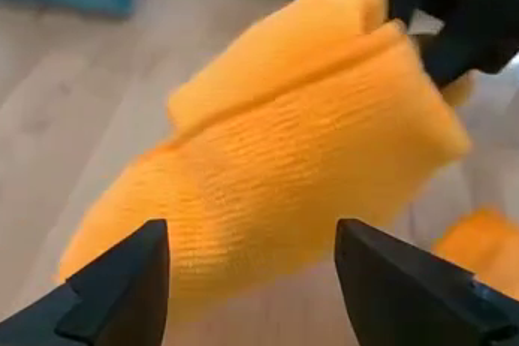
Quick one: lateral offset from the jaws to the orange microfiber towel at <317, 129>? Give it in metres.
Something like 0.019 metres right.

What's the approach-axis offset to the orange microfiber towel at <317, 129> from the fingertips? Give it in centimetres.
2.7 centimetres along the approach axis.

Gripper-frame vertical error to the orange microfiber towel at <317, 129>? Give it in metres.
The gripper should go 0.021 metres up.

